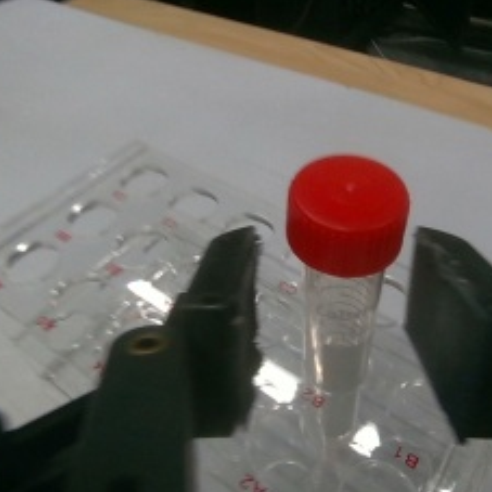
Could you tell me the width of the red cap?
1.9 centimetres
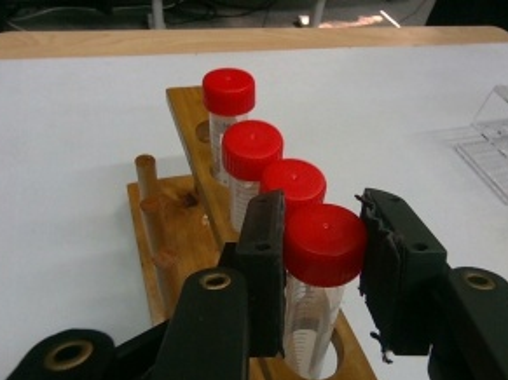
Could you tell me the width of the glossy red plastic cap @ (254, 138)?
2.0 centimetres
